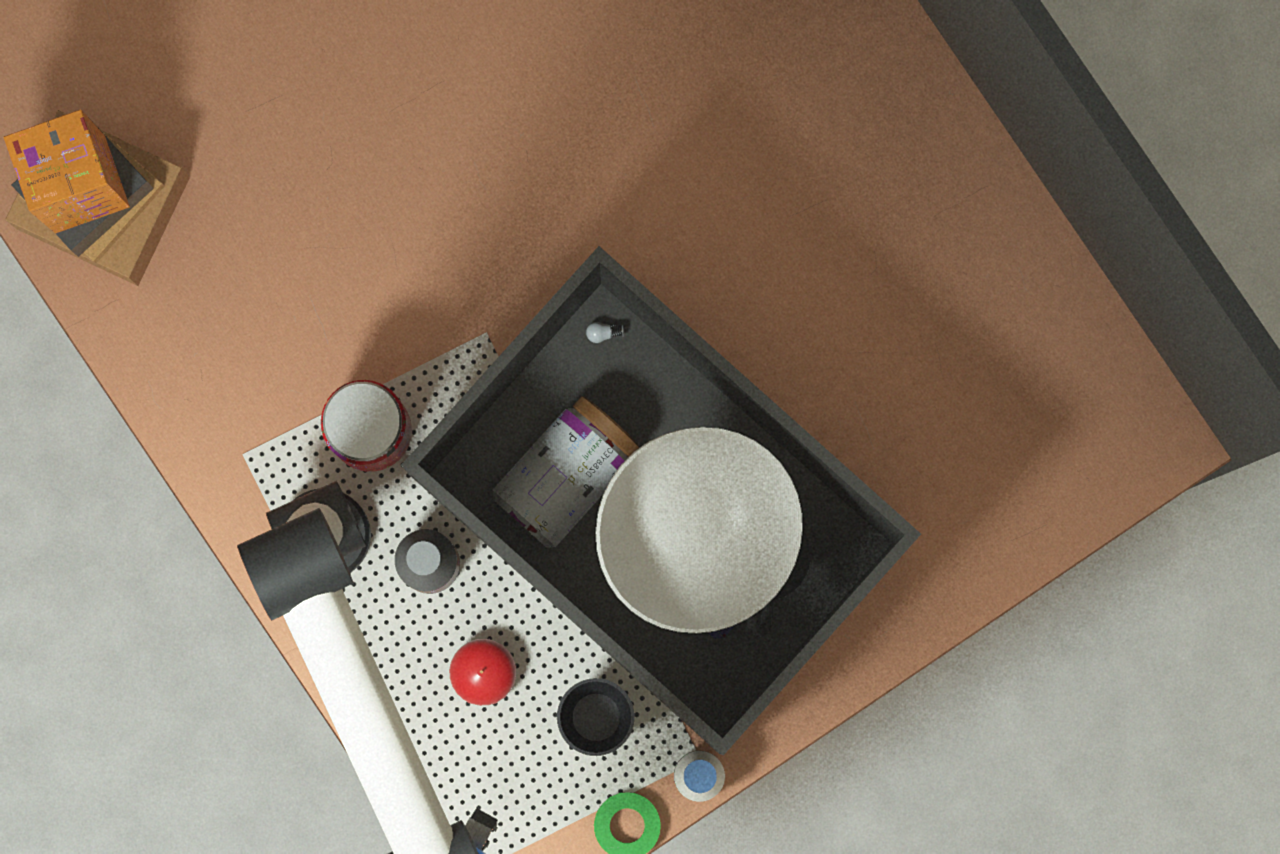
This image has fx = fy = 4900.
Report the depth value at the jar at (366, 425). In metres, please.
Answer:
4.37 meters
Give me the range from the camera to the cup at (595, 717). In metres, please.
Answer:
4.50 meters
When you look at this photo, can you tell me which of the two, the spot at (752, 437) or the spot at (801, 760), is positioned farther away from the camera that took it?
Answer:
the spot at (801, 760)
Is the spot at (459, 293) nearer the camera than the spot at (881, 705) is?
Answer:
yep
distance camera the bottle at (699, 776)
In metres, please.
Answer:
4.40 meters
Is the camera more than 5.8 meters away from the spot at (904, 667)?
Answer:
nope
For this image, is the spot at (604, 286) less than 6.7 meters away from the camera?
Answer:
yep
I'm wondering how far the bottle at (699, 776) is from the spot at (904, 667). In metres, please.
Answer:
0.24 meters
